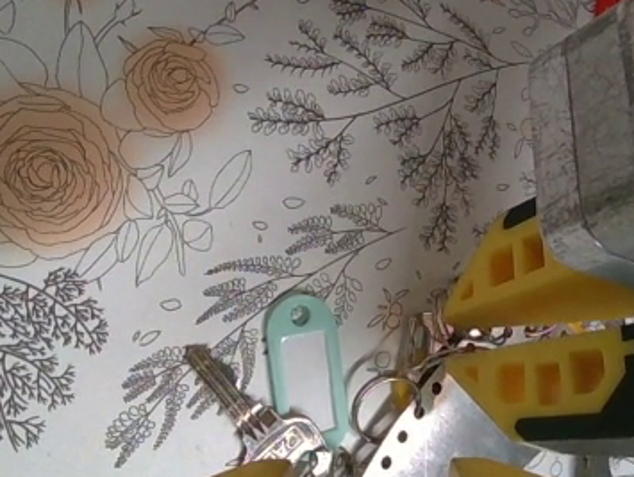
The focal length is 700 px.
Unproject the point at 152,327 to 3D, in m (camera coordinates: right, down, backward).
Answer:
(-0.043, 0.024, -0.188)

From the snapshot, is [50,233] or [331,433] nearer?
[50,233]

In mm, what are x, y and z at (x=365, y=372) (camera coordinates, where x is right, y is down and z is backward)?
(15, 42, -219)

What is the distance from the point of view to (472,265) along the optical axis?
0.670 ft

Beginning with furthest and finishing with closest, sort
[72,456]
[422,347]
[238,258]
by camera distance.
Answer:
[422,347] > [238,258] > [72,456]

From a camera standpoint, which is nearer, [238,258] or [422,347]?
[238,258]

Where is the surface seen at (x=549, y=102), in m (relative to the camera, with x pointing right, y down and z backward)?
(0.043, -0.025, -0.125)

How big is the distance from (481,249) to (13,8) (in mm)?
140

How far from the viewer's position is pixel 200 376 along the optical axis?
193 millimetres

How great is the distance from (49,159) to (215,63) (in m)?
0.054

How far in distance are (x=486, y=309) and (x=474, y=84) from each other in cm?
9.3

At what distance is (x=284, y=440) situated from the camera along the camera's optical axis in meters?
0.203

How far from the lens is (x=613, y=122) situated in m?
0.106

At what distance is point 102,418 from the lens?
18.0cm

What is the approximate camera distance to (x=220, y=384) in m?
0.196

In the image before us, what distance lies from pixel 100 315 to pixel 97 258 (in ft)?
0.048

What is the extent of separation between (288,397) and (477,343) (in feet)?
0.228

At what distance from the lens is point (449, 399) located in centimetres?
22.9

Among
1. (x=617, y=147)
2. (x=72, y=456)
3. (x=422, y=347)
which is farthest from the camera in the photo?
(x=422, y=347)

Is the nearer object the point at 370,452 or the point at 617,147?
the point at 617,147

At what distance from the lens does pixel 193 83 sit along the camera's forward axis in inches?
7.84

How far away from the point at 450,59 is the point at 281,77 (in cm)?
6.9

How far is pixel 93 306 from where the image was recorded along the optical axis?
0.594 ft
